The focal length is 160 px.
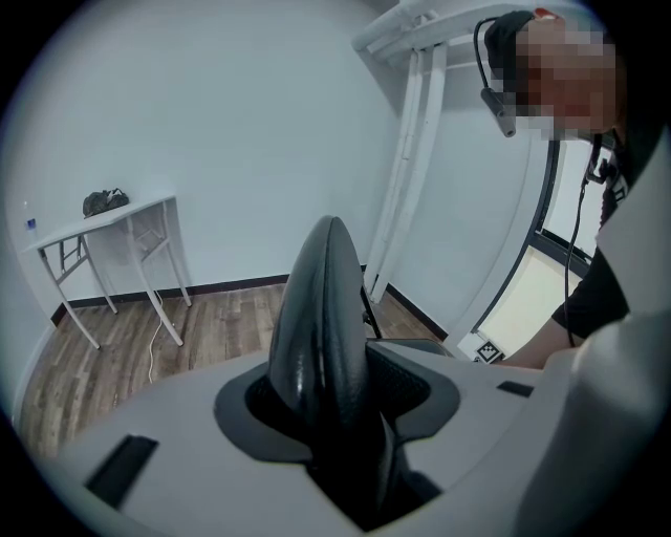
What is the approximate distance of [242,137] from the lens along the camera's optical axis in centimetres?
70.6

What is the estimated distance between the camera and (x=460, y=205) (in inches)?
31.92

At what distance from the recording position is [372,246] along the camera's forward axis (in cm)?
128.0

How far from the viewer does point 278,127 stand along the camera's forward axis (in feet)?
2.50

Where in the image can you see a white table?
[103, 219]

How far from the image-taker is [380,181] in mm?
1281

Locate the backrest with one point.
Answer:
[321, 314]

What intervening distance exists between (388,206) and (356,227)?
1.316 ft

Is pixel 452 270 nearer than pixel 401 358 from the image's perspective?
No

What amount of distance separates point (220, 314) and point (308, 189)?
1085mm

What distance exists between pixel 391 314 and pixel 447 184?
3.434ft

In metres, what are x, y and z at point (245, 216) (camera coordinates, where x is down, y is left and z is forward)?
(-0.359, 0.619, 0.964)

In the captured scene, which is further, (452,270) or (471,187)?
(452,270)

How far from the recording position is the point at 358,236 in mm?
1473

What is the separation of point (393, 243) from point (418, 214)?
0.32m

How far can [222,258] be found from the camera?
1017 millimetres

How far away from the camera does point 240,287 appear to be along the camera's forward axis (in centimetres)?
118.2

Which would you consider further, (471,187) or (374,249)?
(374,249)

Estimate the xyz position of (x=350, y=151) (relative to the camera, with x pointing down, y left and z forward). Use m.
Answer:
(-0.895, -0.105, 1.040)
